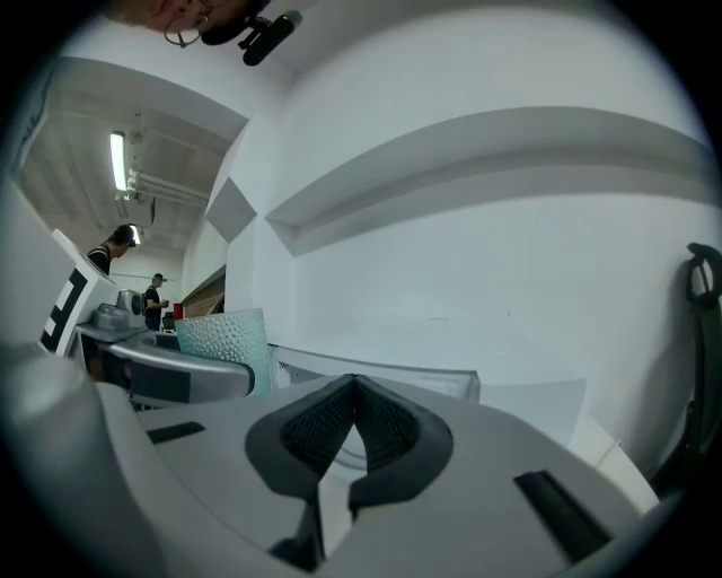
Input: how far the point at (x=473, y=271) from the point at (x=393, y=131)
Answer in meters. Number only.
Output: 0.394
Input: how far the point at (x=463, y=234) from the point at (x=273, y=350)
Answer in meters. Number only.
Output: 0.503
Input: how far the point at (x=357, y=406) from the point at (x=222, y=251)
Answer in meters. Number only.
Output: 1.373
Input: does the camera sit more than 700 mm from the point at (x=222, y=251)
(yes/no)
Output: Yes
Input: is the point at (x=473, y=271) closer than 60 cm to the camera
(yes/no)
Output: Yes
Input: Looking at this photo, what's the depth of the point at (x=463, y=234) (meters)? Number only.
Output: 0.382
